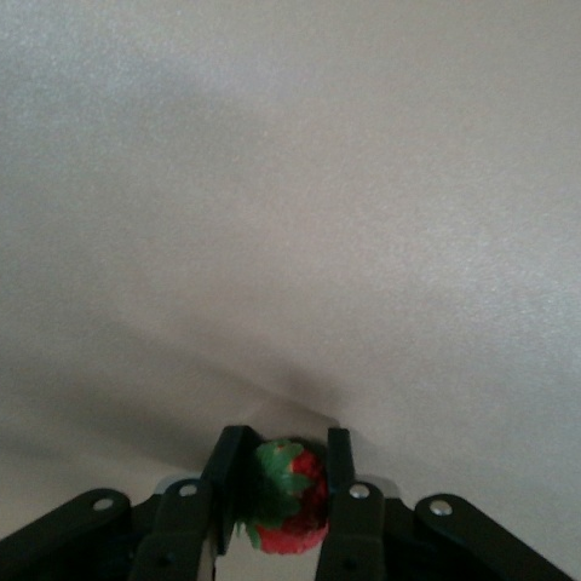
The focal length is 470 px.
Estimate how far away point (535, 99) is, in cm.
14.0
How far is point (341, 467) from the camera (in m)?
0.133
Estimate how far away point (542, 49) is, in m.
0.138
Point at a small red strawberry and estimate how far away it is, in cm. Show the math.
Pixel: (285, 511)
Opposite edges: (284, 439), (284, 553)
Size in pixels = 553 - 439 = 114 px
True size ≈ 3.2 cm
Distance = focal length × true size / size in pixels = 470 × 3.2 / 114 = 13.2 cm
